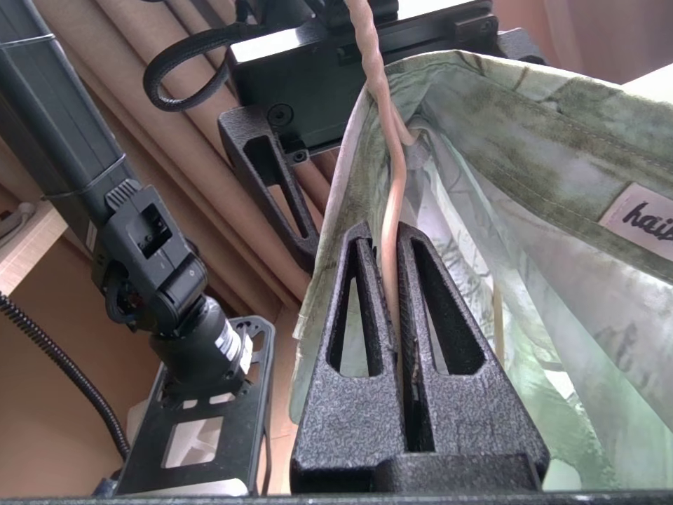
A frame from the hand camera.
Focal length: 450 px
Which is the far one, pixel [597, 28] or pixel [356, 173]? Pixel [597, 28].
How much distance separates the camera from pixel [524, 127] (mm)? 131 millimeters.
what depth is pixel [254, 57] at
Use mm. 193 millimeters.
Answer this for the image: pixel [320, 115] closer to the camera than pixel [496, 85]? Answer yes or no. No.
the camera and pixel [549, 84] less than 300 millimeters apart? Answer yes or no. Yes.
